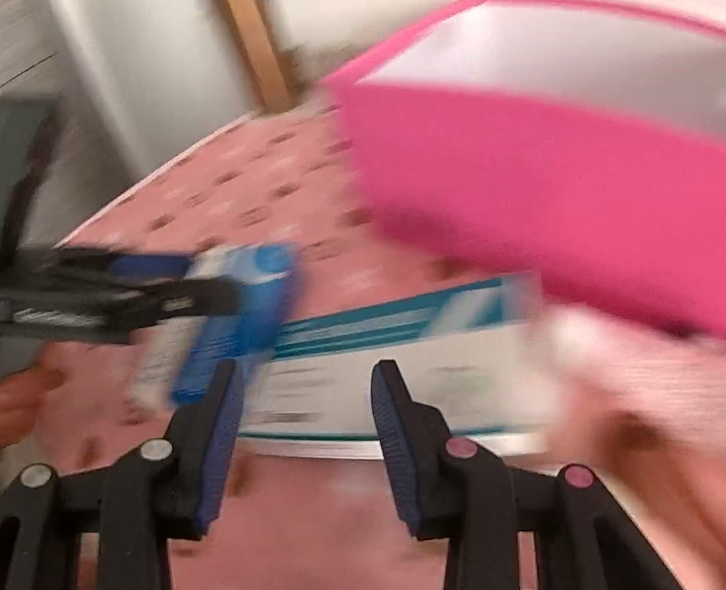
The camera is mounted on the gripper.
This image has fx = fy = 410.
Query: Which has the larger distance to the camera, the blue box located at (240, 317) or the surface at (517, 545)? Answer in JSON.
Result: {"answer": "blue box located at (240, 317)"}
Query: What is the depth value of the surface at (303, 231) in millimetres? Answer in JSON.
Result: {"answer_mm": 274}
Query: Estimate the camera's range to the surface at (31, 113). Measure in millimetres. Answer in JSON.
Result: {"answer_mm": 121}
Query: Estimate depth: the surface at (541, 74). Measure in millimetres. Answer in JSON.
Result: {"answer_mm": 313}
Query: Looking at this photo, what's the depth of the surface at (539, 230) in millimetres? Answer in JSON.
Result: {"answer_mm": 168}
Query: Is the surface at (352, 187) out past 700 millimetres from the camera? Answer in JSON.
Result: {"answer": false}
